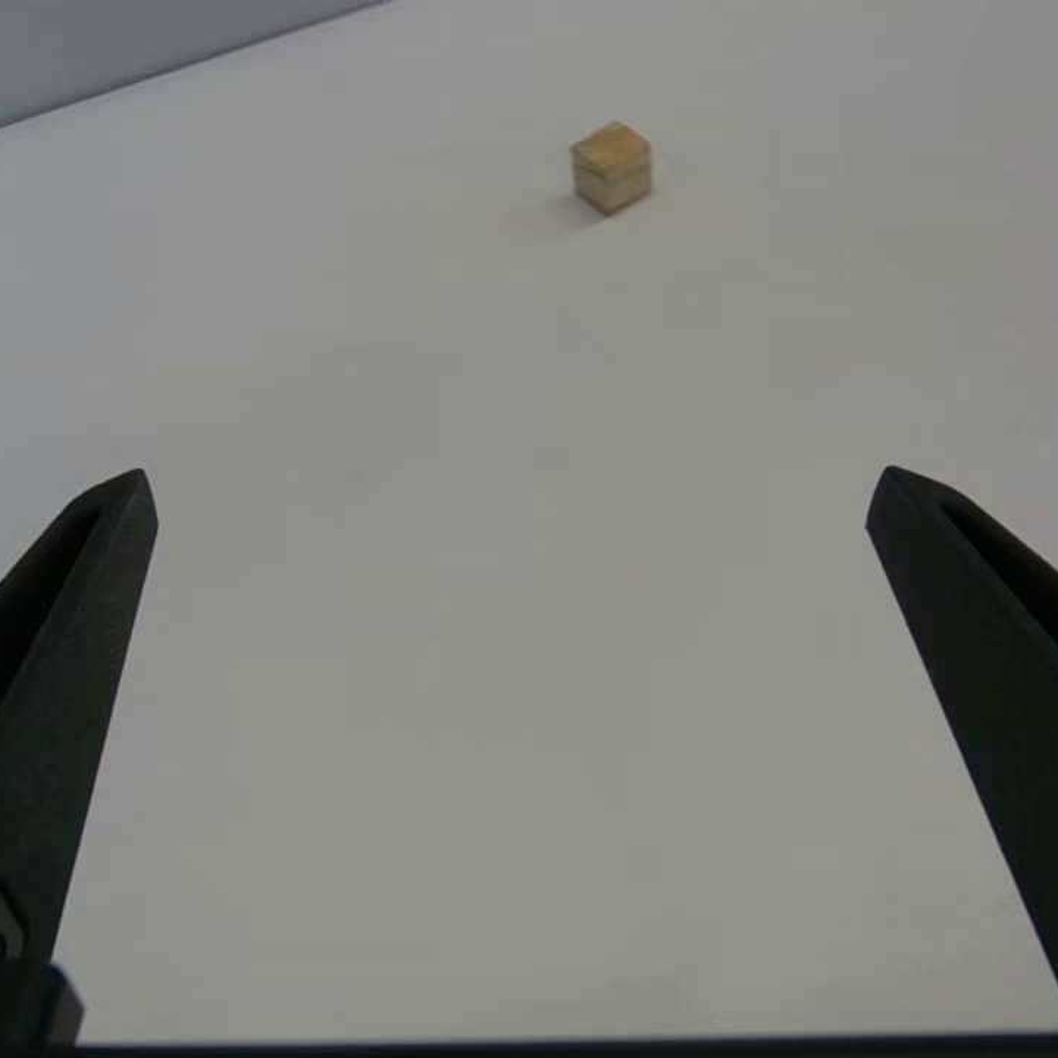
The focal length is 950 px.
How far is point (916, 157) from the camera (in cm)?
40.1
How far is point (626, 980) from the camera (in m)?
0.253
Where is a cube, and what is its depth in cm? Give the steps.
Location: (612, 156)
Endpoints: (576, 189), (648, 146)
Apparent size = sqrt((648 - 576)^2 + (189 - 146)^2) = 84 px
Actual size ≈ 3.5 cm
Distance = focal length * actual size / apparent size = 950 * 3.5 / 84 = 39.6 cm
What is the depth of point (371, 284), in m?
0.427
